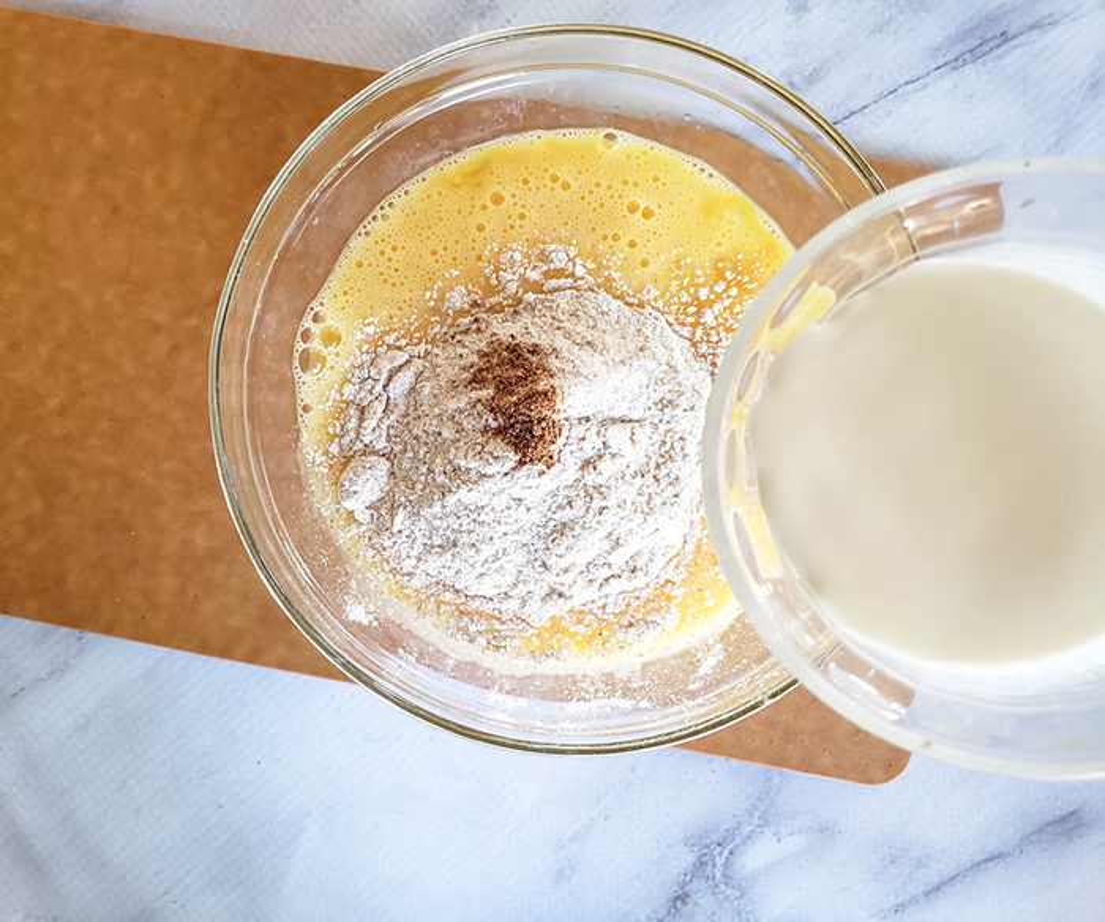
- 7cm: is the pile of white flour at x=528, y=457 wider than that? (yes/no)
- yes
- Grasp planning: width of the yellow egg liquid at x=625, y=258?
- 16.8cm
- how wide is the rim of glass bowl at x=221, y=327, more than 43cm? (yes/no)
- no
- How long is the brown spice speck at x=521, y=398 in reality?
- 4.0cm
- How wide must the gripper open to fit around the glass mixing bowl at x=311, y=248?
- 22.7cm
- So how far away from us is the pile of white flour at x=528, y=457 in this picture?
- 41.8cm
